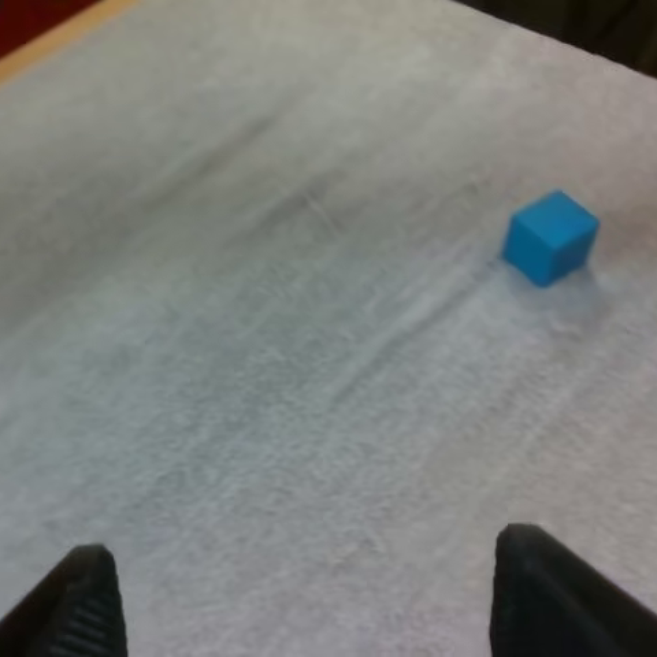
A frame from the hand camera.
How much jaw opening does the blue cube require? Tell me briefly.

The estimated width of the blue cube is 0.057 metres.

